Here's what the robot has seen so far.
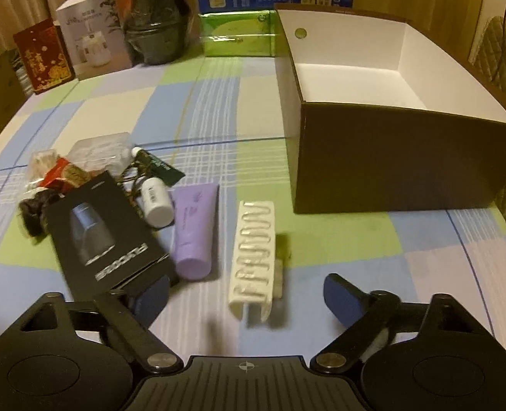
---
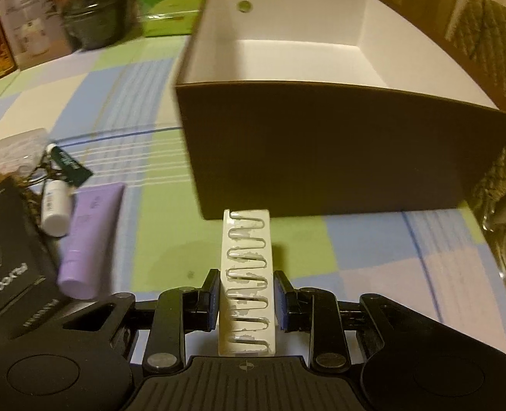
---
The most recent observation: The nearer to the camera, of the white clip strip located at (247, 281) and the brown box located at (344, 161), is the white clip strip.
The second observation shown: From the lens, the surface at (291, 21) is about 38.3 centimeters away.
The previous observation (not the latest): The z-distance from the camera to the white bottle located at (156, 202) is 24.6 centimeters.
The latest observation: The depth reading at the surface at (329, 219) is 22.2 centimeters.
